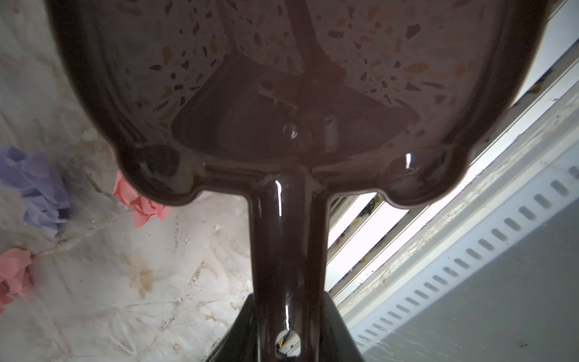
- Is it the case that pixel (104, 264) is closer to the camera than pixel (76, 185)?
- no
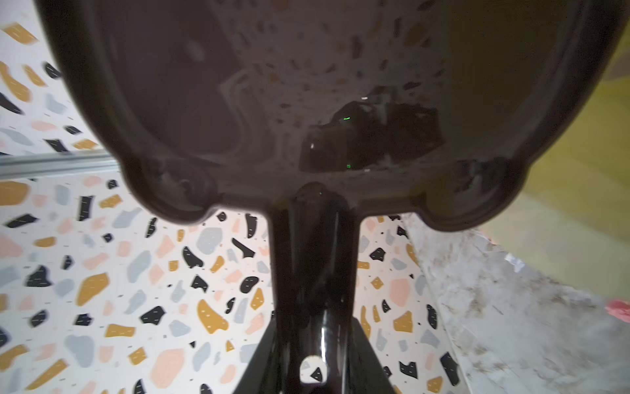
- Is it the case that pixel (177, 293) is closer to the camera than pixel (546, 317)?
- no
